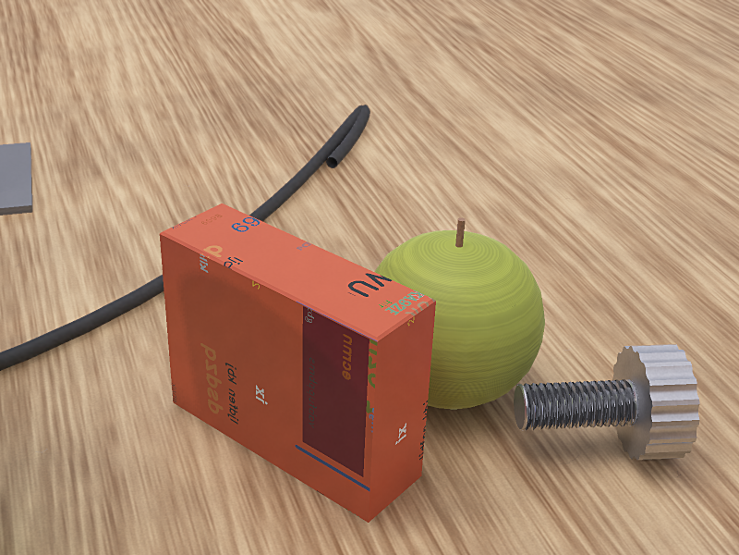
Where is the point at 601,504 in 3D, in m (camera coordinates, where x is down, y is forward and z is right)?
(0.073, 0.336, 0.075)

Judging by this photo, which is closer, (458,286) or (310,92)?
(458,286)

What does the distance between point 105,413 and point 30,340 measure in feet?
0.16

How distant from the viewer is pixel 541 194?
0.52 meters

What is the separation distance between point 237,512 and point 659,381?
14.1cm

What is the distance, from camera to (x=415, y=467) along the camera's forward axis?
0.34m

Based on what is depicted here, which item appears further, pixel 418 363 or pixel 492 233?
pixel 492 233

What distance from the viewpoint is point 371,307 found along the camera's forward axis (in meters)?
0.30

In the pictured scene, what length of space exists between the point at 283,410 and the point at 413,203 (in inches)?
7.94

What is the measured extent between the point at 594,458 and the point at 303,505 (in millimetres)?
101

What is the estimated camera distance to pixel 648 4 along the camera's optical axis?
80.2 cm

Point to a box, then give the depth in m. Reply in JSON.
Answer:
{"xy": [299, 355], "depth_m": 0.313}

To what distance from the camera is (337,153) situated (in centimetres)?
54.0

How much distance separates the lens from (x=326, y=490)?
33.2 centimetres

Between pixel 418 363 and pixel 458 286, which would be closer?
pixel 418 363

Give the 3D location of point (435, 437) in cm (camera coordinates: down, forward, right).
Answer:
(5.5, 36.2, 2.3)

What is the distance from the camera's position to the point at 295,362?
12.43 inches

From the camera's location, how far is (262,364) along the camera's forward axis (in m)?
0.33
